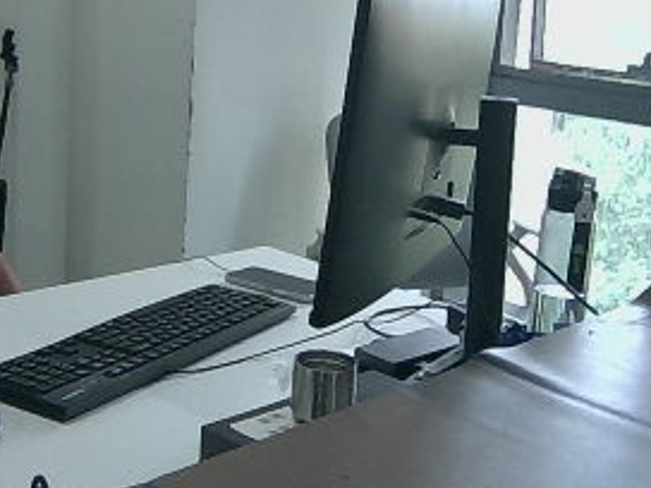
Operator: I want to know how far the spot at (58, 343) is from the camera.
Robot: About 129 cm
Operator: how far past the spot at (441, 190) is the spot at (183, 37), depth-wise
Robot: About 108 cm
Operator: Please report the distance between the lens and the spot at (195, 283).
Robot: About 159 cm
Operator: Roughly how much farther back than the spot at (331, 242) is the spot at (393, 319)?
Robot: About 47 cm
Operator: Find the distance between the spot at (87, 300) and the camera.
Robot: About 149 cm
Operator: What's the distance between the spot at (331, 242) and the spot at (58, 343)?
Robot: About 43 cm
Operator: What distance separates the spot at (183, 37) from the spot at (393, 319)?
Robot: About 111 cm
